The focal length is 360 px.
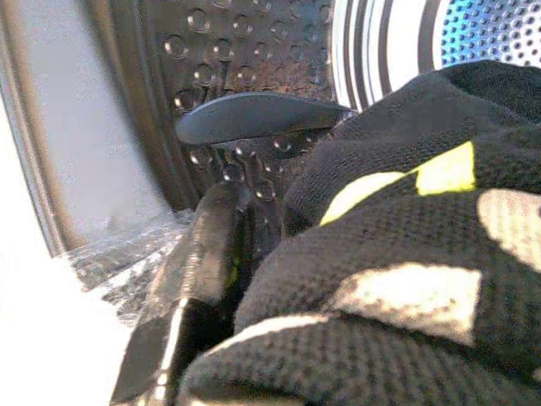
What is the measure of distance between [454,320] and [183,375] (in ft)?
0.16

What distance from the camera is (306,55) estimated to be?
48.0 cm

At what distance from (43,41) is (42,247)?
0.12 metres

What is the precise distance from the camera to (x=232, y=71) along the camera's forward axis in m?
0.37

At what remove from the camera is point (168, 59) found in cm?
30.4

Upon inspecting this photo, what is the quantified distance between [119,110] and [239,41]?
18.5 cm

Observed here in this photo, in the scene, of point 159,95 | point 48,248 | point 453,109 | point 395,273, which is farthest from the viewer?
point 159,95

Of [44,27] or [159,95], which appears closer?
[44,27]

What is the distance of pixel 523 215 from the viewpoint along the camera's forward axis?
0.199 ft

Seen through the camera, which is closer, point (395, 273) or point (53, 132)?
point (395, 273)

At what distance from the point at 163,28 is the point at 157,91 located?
57 mm

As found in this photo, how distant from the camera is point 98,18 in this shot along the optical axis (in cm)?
23.1

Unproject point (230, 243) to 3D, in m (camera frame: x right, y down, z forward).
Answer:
(-0.008, 0.008, 0.068)

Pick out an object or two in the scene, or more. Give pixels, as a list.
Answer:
- black garment (417, 254)

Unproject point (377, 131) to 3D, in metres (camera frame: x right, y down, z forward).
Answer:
(0.027, -0.018, 0.090)

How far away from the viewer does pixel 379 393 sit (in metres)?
0.05

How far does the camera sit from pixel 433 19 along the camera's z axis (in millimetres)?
474

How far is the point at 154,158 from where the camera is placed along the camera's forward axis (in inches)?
10.17
